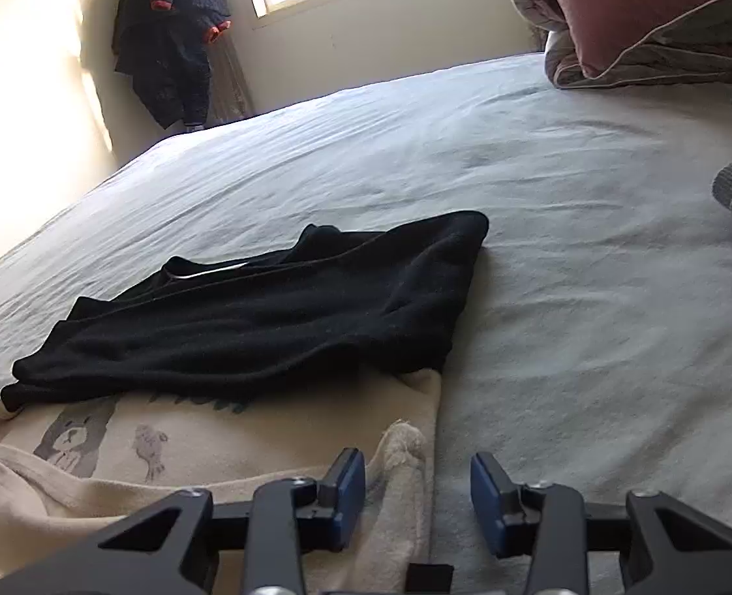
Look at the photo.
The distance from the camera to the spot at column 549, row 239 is 12 inches.
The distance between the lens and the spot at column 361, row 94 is 49 inches.
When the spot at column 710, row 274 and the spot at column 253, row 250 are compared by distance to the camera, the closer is the spot at column 710, row 274.
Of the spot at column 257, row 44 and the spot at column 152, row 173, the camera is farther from the spot at column 257, row 44.
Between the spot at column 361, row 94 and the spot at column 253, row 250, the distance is 38 inches.
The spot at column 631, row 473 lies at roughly 6 inches from the camera.
